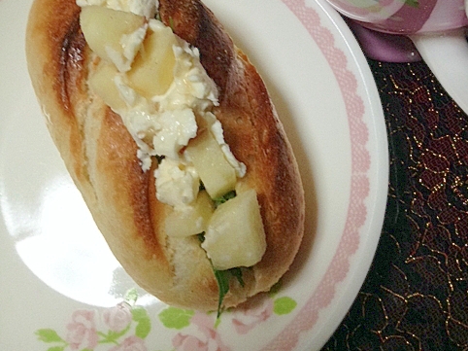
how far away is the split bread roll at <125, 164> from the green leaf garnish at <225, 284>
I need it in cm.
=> I'd say 4.4cm.
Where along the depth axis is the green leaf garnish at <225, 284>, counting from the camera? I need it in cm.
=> The camera is 28.8cm from the green leaf garnish at <225, 284>.
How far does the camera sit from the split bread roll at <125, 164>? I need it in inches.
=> The split bread roll at <125, 164> sits about 11.4in away.
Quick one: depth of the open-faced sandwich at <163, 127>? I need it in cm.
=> Maybe 28.3cm.
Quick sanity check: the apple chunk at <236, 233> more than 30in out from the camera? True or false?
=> False
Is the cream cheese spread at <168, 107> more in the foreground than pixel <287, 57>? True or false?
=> True
